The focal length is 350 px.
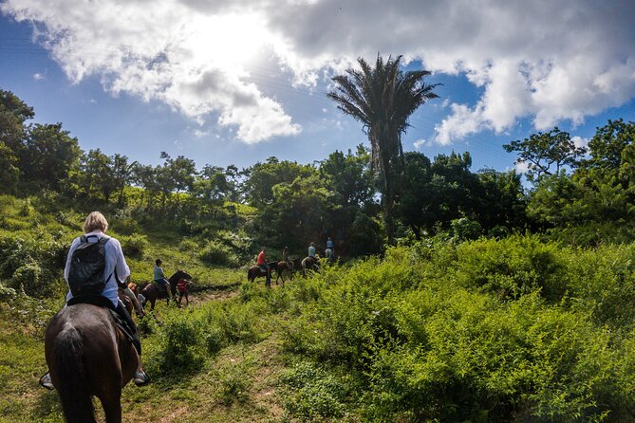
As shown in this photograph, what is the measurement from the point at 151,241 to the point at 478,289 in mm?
20386

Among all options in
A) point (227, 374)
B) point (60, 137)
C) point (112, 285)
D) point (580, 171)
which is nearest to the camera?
point (112, 285)

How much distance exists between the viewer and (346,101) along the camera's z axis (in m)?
22.3

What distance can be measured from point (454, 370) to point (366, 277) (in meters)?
3.90

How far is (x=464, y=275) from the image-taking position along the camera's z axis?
8164mm

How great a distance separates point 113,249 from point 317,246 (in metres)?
21.6

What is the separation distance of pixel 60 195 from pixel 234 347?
2382cm

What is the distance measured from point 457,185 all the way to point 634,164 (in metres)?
8.07

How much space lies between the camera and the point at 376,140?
21.8 m

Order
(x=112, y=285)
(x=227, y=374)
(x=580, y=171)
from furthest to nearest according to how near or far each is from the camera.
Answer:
(x=580, y=171) > (x=227, y=374) > (x=112, y=285)

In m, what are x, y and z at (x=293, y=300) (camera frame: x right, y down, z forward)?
(-0.66, 2.47, 9.82)

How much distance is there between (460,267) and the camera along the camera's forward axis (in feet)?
28.9

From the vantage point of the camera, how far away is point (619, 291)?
6727mm

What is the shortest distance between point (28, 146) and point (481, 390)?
32.0 m

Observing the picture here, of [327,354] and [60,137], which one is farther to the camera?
[60,137]

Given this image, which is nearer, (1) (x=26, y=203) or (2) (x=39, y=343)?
(2) (x=39, y=343)

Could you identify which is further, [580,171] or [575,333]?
[580,171]

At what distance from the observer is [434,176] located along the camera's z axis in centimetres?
2227

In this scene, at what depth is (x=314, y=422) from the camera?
4672 mm

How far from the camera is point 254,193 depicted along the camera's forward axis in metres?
31.7

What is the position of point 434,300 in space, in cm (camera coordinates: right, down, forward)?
(193, 147, 584)

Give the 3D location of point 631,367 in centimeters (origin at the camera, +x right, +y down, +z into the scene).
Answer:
(359, 178, 402)

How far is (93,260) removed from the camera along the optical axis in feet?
13.3
